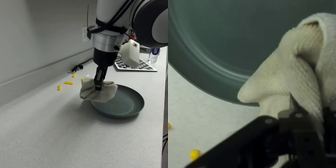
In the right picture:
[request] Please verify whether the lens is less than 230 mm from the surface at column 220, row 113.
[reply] No
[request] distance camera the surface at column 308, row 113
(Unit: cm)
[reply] Approx. 13.4 cm
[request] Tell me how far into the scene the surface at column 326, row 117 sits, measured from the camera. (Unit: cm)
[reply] Approx. 12.6 cm
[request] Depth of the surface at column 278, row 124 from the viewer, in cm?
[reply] Approx. 12.0 cm
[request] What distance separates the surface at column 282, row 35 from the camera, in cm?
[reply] Approx. 24.8 cm
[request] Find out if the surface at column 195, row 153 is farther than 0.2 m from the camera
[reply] Yes
